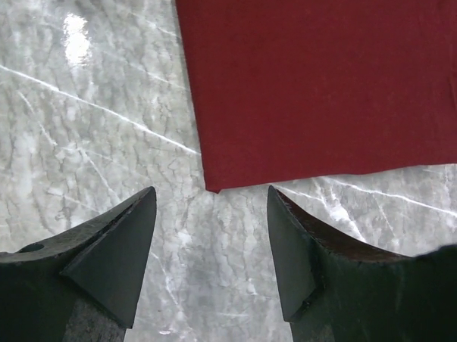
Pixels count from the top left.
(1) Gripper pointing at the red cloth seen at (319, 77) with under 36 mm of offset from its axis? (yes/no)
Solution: No
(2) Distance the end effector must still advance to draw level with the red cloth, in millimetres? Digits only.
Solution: 120
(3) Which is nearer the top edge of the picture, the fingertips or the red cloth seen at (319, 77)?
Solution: The red cloth seen at (319, 77)
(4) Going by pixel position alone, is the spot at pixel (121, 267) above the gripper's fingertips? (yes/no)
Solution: No
